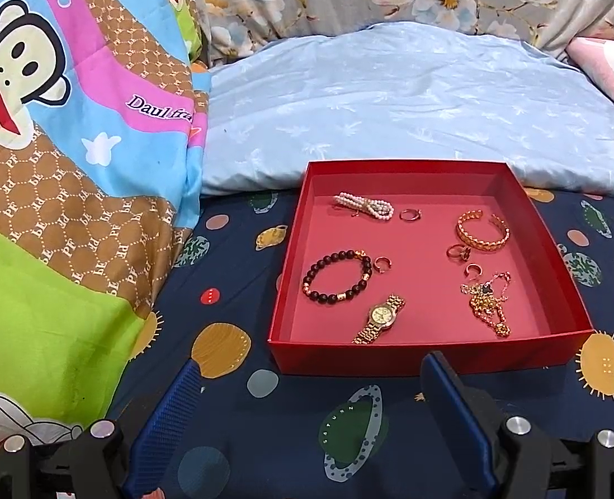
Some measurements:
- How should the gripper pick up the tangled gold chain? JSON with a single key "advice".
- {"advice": "Pinch the bunched part gently, lift slowly straight up, and check that no loose strand snags on a nearby ring."}
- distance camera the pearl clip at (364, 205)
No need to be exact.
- 38 centimetres
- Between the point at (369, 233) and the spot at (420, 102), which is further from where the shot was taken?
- the spot at (420, 102)
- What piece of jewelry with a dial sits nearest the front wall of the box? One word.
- Watch
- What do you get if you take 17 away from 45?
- Taking 17 away from 45 leaves 28.
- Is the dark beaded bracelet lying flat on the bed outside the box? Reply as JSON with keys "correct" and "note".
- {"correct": false, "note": "The dark beaded bracelet is inside the box, not out on the bed."}
